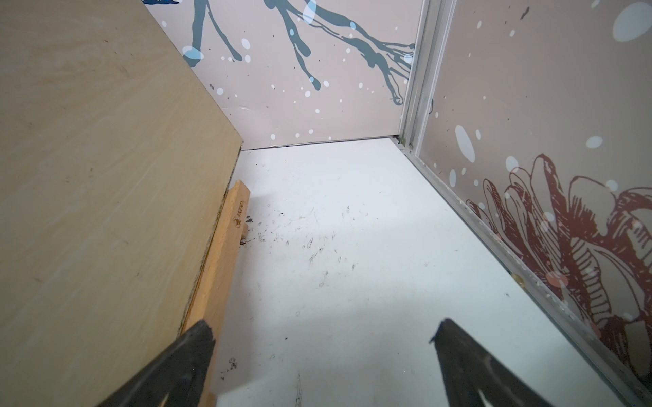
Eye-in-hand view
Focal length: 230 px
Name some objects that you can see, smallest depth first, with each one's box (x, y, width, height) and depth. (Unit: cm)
- wooden board: [0, 0, 241, 406], 14.7 cm
- wooden block: [183, 180, 67, 227], 15.1 cm

